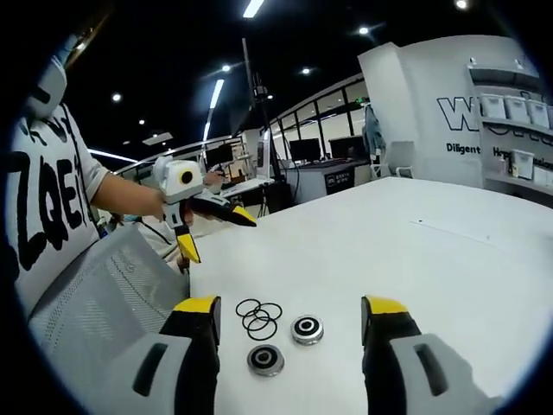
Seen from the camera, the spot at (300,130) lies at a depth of 437 centimeters.
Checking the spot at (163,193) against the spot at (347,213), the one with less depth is the spot at (163,193).
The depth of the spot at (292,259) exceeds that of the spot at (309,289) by 10 centimeters.
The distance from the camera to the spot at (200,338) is 8 centimeters.
